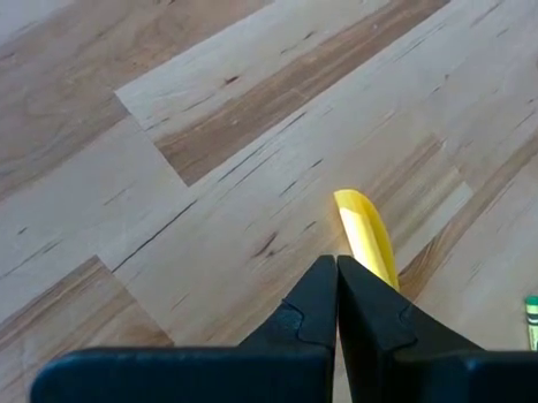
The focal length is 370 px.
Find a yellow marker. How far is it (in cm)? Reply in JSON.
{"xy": [364, 235], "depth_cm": 15.7}
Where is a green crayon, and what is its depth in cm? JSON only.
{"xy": [535, 321], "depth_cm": 19.6}
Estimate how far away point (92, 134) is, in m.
0.131
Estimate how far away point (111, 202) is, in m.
0.132
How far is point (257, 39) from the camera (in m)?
0.157
